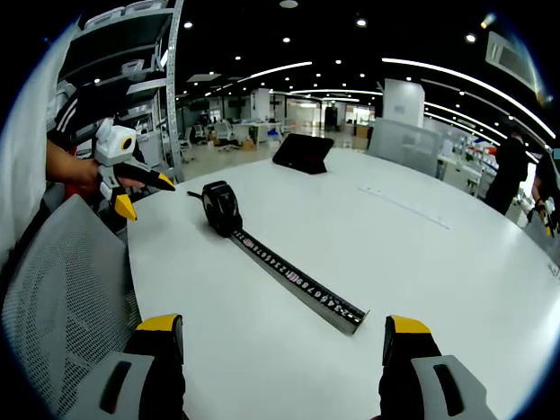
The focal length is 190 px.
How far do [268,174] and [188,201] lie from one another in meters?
0.265

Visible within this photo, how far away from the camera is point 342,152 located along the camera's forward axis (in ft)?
3.135

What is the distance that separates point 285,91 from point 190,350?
20.729ft

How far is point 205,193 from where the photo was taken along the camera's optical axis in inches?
12.40

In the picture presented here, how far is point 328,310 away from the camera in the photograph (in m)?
0.181

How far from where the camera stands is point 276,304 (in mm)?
200

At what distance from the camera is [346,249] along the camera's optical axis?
28.4 cm

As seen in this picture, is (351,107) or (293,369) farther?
(351,107)

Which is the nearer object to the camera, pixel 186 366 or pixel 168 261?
pixel 186 366

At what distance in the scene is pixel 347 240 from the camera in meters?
0.303

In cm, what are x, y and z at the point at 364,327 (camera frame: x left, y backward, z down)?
(-9.3, -16.5, 12.8)

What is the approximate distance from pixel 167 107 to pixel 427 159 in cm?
148.0

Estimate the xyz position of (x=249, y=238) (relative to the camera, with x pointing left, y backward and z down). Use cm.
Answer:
(4.8, -29.5, 4.5)

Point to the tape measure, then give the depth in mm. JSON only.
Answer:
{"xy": [221, 206], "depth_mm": 300}

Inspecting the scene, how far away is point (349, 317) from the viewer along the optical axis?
6.57 inches

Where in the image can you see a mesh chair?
(66, 291)

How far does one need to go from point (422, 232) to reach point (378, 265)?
174 millimetres

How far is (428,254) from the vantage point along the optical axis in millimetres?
259

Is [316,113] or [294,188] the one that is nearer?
[294,188]
